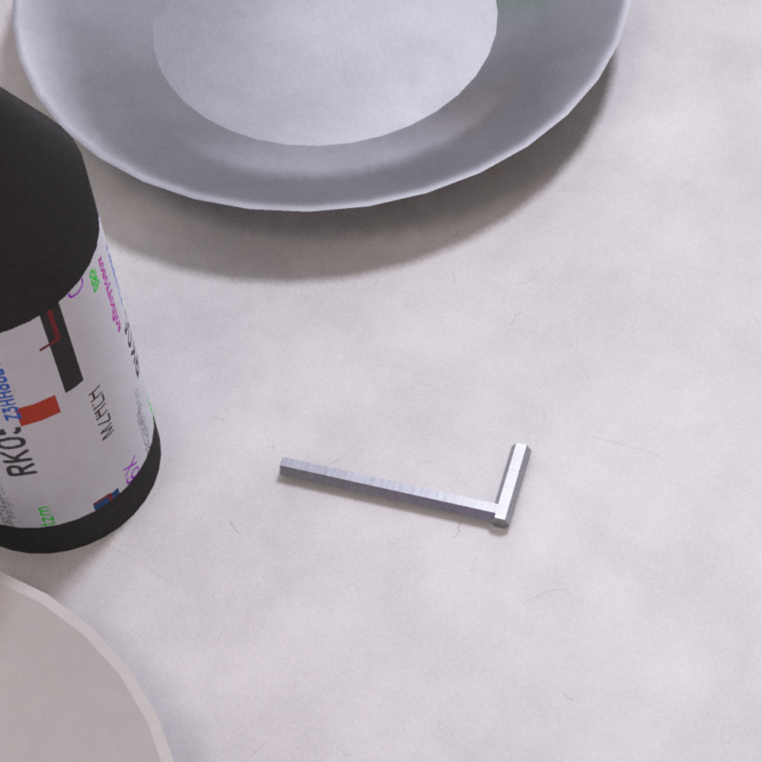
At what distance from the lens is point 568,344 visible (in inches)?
22.36

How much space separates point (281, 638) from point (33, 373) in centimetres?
10.7

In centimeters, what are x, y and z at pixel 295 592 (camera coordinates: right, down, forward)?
(-2.4, 6.0, 52.2)

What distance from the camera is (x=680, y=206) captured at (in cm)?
59.8

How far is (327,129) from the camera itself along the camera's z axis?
62.0 cm

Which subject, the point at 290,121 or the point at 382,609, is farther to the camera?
the point at 290,121

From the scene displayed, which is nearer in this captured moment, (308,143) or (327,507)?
(327,507)

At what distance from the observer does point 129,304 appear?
23.08 inches

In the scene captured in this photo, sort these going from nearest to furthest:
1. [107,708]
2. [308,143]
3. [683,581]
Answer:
[107,708] < [683,581] < [308,143]

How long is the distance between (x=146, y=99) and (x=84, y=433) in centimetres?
17.2

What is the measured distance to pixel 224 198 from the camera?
57.9 cm

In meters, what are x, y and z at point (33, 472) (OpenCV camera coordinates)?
(-0.095, 0.025, 0.499)

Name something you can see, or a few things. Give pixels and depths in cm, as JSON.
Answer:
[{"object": "hex key", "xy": [424, 495], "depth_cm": 53.2}]

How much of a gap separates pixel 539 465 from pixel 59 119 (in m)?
0.20

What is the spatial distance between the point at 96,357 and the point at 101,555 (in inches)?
3.03

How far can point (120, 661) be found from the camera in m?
0.48

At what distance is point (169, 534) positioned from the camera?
536 mm

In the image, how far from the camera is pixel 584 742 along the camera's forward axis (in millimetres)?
491
